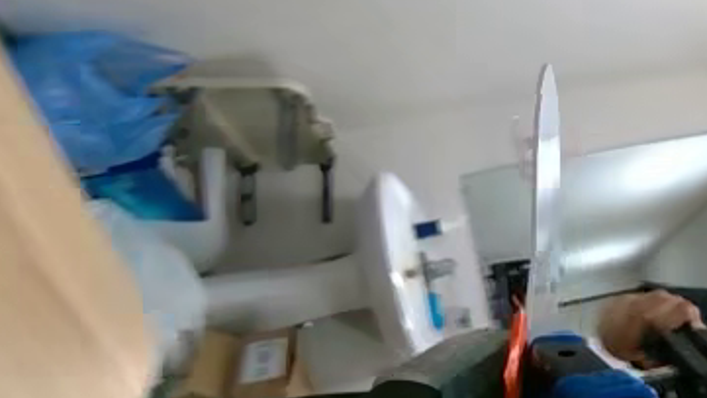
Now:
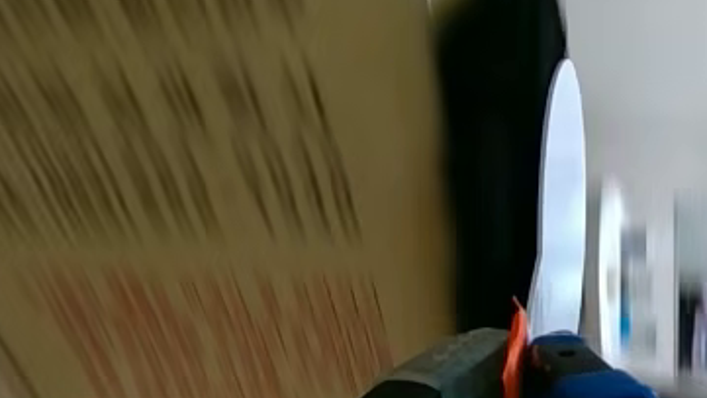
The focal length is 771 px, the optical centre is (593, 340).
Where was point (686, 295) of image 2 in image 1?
[497, 273]
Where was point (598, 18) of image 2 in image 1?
[333, 6]
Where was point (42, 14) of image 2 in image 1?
out of view
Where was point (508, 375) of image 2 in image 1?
on the gripper
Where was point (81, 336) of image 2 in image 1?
out of view
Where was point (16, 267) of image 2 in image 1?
out of view
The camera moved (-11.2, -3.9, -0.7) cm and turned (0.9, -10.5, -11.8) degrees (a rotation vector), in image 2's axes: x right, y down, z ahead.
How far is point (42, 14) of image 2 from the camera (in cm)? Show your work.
Match in image 1: out of view, so can't triangulate
Depth by eye ≈ 11.2 cm
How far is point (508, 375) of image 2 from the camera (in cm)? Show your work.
Match in image 1: it moves with the camera, so can't triangulate
Depth by eye ≈ 10.8 cm
